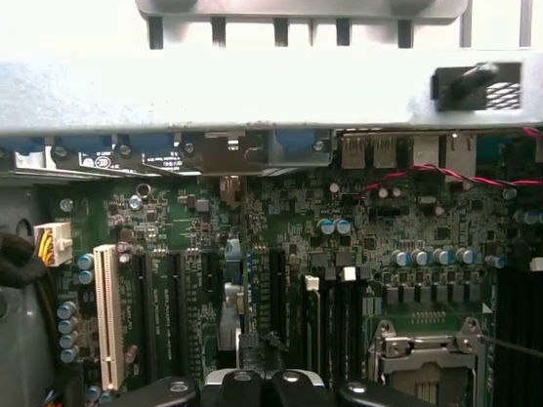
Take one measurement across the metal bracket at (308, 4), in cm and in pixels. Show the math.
True size ≈ 20.7 cm
Edge pixels: (137, 4), (467, 4)
Size in pixels = 467 - 137 = 330 px
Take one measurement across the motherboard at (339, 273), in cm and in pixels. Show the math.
True size ≈ 26.4 cm
Edge pixels: (71, 263), (496, 279)
Size in pixels = sqrt((496 - 71)^2 + (279 - 263)^2) = 425 px
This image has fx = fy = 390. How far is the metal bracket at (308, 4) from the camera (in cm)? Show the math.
Depth = focal length * true size / size in pixels = 390 * 20.7 / 330 = 24.5 cm
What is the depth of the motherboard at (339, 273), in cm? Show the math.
Depth = focal length * true size / size in pixels = 390 * 26.4 / 425 = 24.2 cm
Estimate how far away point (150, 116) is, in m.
0.08
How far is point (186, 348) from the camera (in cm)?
23.9
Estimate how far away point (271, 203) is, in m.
0.23
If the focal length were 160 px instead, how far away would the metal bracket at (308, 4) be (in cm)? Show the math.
Depth = focal length * true size / size in pixels = 160 * 20.7 / 330 = 10.0 cm
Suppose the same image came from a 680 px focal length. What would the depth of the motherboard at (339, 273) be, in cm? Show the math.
Depth = focal length * true size / size in pixels = 680 * 26.4 / 425 = 42.2 cm
